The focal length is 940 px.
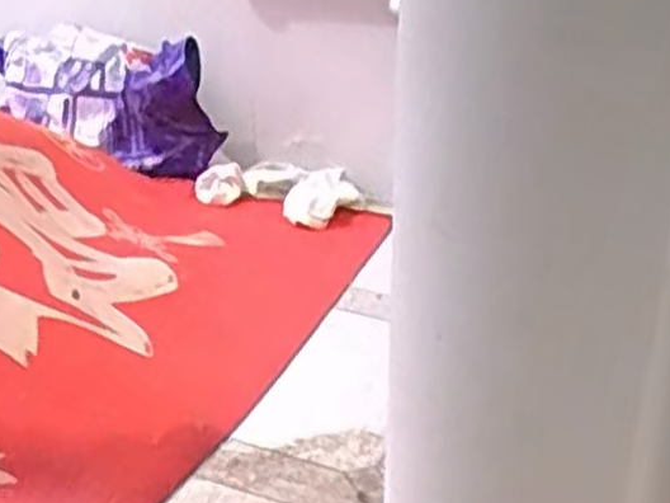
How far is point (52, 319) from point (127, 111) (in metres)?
0.631

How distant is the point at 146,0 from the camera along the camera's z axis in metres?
1.392

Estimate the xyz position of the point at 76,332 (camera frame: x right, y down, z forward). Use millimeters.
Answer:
(-212, 66, 790)

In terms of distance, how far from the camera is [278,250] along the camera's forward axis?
45.48 inches

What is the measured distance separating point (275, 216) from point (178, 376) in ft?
1.425

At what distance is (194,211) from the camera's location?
4.125 ft

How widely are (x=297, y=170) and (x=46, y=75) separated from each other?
400 mm

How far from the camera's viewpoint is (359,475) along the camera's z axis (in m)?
0.749

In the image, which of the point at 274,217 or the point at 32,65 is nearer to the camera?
the point at 274,217

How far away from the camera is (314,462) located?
0.767 meters

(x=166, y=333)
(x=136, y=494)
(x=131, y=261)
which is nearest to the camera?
(x=136, y=494)

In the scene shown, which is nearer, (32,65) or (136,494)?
(136,494)

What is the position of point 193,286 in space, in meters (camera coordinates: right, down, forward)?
(-0.148, 0.036, 0.996)

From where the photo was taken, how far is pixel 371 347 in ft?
3.168

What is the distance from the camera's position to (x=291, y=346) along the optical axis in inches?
36.07

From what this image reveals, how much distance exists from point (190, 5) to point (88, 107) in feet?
0.683

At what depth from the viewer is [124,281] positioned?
0.931 metres

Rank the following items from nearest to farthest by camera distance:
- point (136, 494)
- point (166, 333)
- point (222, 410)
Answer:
point (136, 494) → point (222, 410) → point (166, 333)

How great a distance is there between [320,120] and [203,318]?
44.4cm

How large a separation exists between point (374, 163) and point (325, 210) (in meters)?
0.094

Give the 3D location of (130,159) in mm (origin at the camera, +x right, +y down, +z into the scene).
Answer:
(-289, -131, 1346)

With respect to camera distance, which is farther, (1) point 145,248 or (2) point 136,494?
(1) point 145,248

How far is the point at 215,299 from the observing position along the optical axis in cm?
99.8
